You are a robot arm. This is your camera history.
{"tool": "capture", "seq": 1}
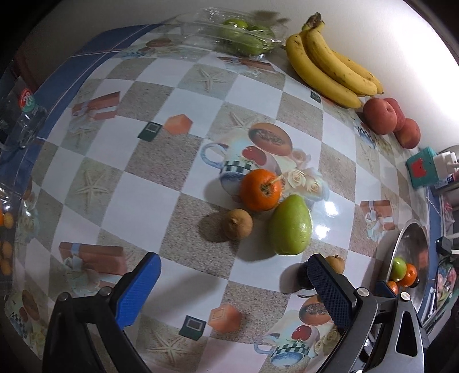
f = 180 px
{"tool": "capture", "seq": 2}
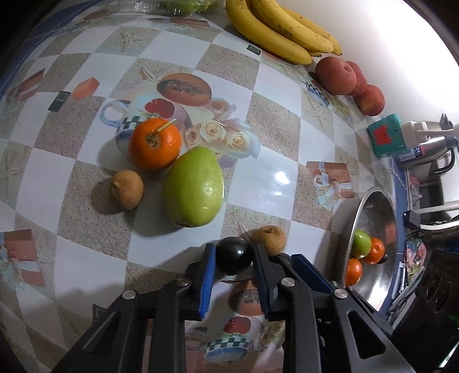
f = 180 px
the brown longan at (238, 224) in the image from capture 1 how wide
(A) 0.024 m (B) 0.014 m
(A) 0.024 m

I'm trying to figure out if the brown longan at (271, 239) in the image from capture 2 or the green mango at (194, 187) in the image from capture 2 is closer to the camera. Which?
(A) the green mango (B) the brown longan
(A) the green mango

